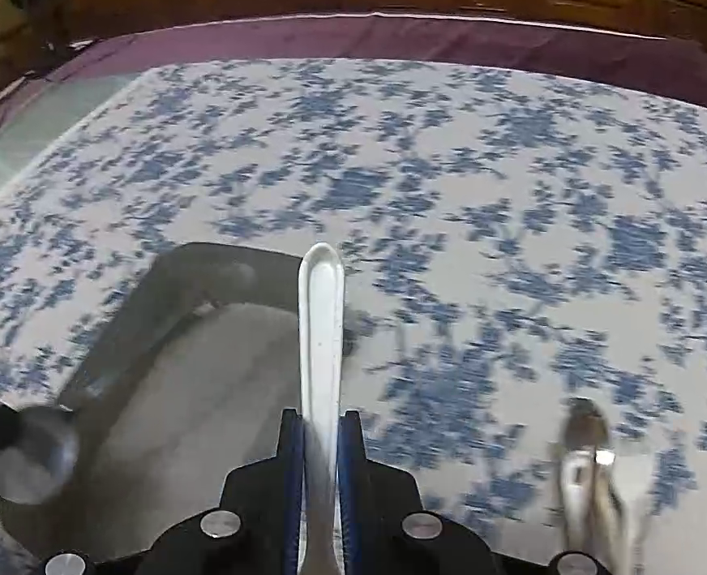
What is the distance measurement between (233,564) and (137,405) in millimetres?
248

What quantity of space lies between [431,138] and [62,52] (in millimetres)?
1711

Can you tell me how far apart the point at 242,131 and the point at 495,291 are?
336 millimetres

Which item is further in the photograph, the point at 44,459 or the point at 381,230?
the point at 381,230

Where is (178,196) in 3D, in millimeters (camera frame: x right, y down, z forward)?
(-164, -87, 447)

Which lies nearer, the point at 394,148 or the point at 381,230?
the point at 381,230

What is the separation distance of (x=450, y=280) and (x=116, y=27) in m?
1.739

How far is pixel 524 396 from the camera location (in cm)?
26.3

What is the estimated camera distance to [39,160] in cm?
57.8

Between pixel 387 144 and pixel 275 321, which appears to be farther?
pixel 387 144

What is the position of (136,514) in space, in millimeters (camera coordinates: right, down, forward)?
(-119, 126, 238)

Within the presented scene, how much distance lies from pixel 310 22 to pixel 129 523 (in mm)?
1181

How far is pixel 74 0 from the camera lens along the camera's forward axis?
4.835ft

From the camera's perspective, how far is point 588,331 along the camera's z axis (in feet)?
0.937

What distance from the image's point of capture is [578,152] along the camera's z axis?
16.25 inches

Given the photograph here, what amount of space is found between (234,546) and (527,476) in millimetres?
199

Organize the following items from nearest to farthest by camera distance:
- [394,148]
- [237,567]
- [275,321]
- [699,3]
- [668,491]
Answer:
[237,567] < [668,491] < [275,321] < [394,148] < [699,3]

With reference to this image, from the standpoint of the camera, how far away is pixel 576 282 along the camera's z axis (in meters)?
0.313

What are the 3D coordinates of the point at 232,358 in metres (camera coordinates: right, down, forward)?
(-0.076, 0.044, 0.304)

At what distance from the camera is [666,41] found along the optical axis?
0.844m

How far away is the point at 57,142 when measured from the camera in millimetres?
609

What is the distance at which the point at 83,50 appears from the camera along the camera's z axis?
4.706 feet

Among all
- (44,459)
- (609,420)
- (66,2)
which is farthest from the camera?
(66,2)
